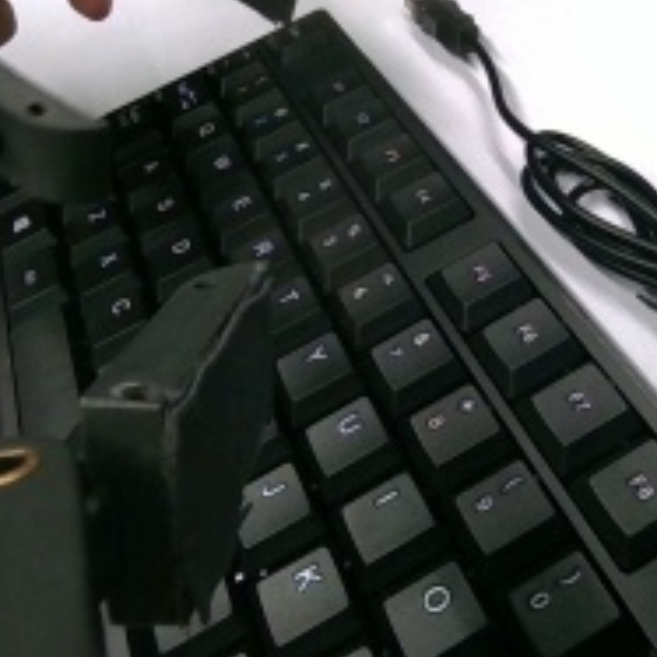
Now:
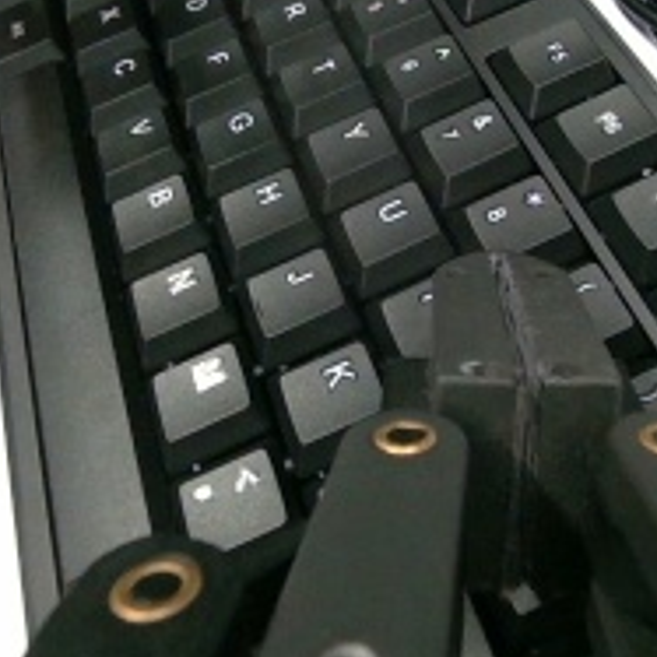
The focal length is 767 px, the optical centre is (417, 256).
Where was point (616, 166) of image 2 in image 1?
[534, 372]
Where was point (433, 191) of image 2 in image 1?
[383, 403]
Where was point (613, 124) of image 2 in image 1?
[530, 334]
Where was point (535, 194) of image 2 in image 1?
[468, 402]
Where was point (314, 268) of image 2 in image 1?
[285, 480]
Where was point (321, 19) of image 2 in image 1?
[285, 255]
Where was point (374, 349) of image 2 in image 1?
[336, 552]
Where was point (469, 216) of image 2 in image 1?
[413, 424]
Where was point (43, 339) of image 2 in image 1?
hidden
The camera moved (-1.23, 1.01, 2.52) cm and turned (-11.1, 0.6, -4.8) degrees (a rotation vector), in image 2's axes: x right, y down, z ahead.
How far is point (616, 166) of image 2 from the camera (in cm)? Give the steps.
Same point in image 1: (534, 372)
Lens distortion: small
With the camera's turn undone = (534, 372) rotated by (11.1, -0.6, 4.8) degrees = (521, 232)
Shift in x = 521 - 616 = -95 px
Pixels from centre = 521 - 417 = 104 px
Depth = (focal length * move right - pixels from centre * move ahead) / shift = (767 * (-1.23) - 104 * 2.52) / (-95) = (-943.41 - 262.08) / (-95) = -1205.49 / (-95) = 12.7 cm
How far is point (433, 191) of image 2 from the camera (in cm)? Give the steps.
Same point in image 1: (383, 403)
Lens distortion: small
With the camera's turn undone = (383, 403) rotated by (11.1, -0.6, 4.8) degrees = (370, 249)
Shift in x = 370 - 433 = -63 px
Pixels from centre = 370 - 417 = -47 px
Depth = (focal length * move right - pixels from centre * move ahead) / shift = (767 * (-1.23) - (-47) * 2.52) / (-63) = (-943.41 - (-118.44)) / (-63) = -824.97 / (-63) = 13.1 cm
